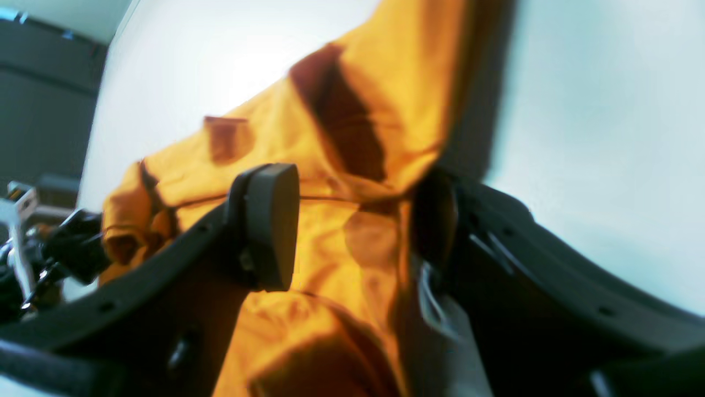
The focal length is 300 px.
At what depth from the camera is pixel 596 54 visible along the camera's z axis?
7.4cm

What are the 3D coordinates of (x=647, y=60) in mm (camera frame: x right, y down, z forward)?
(68, -32, 68)

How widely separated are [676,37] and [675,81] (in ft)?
0.033

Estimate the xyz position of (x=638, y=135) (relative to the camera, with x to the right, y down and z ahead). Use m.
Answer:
(0.065, -0.014, 0.068)

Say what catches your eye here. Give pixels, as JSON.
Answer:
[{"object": "T-shirt fabric", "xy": [374, 99]}]

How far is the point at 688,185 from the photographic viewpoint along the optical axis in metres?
0.062

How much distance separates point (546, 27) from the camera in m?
0.082

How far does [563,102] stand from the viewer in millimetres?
78

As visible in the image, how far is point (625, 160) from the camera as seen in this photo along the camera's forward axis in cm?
6.9

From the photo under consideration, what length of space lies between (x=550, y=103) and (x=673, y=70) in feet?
0.078

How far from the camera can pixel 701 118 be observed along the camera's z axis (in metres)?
0.062

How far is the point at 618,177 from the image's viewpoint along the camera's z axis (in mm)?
70

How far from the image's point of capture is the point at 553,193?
0.077 meters
